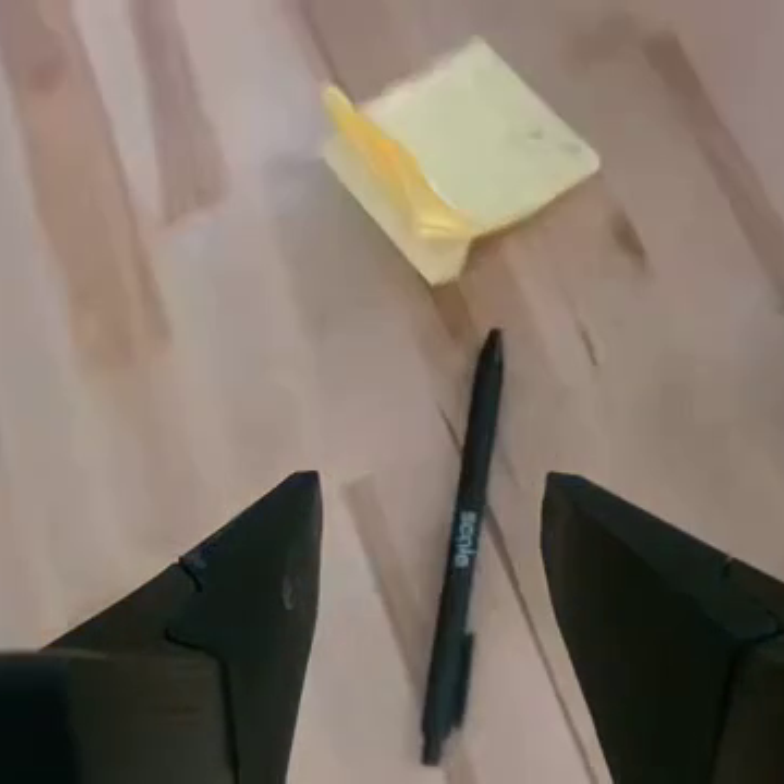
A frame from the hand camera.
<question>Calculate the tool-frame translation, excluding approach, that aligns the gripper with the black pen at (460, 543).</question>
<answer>16 millimetres to the right / 76 millimetres down</answer>
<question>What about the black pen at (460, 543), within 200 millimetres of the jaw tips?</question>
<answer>Yes</answer>
